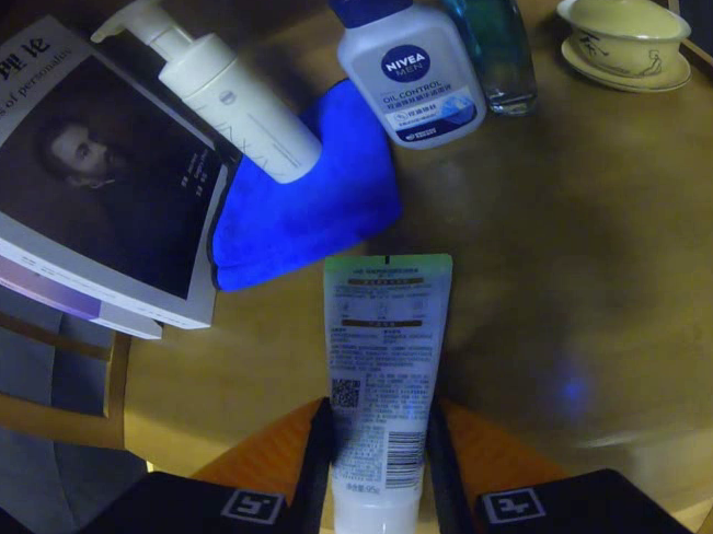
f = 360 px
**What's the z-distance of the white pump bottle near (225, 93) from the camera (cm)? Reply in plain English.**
About 17cm.

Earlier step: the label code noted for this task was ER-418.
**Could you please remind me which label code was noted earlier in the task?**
The label code noted earlier was ER-418.

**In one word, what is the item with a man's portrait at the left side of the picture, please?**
Book

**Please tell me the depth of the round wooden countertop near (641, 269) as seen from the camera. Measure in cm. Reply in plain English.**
Approximately 13cm.

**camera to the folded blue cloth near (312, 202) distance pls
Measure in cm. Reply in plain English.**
Close to 21cm.

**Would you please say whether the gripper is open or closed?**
Closed around a tube.

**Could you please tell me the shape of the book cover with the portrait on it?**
The book cover is rectangular.

